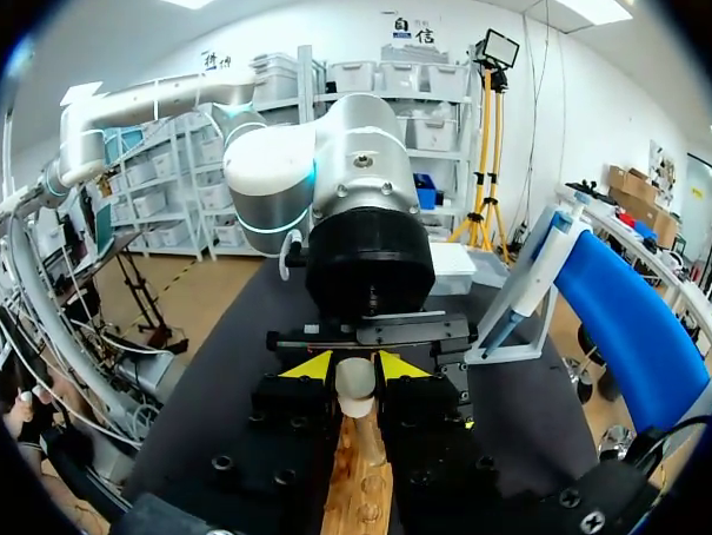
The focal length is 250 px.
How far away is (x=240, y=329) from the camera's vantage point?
450 millimetres

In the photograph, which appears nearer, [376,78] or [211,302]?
[376,78]

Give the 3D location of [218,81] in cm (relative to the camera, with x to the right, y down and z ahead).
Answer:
(-29.5, -39.4, 35.7)

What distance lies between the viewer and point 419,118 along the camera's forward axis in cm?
136.1

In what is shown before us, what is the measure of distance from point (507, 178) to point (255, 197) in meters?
2.471

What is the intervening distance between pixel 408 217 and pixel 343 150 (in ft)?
0.393

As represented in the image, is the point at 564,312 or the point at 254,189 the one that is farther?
the point at 564,312

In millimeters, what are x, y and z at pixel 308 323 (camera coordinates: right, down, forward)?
(-91, 108, 468)

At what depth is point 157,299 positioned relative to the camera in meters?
1.722

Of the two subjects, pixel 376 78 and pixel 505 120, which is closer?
pixel 376 78

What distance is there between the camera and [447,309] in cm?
48.1

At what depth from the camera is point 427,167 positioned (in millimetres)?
2076

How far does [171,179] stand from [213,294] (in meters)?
1.255

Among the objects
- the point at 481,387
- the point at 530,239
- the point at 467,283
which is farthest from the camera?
the point at 467,283

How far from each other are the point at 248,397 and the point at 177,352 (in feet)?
4.550

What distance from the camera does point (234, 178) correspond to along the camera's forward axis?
8.74 inches

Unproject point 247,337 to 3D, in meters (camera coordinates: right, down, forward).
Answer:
(-0.207, 0.134, 0.431)

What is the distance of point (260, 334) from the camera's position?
17.39 inches

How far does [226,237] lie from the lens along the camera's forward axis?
219.4 centimetres

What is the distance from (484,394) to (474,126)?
5.425 ft

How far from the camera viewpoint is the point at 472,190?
1.596m

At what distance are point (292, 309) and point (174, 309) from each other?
177.9 cm

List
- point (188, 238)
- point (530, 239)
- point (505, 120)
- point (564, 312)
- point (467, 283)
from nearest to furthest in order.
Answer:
1. point (530, 239)
2. point (467, 283)
3. point (564, 312)
4. point (505, 120)
5. point (188, 238)
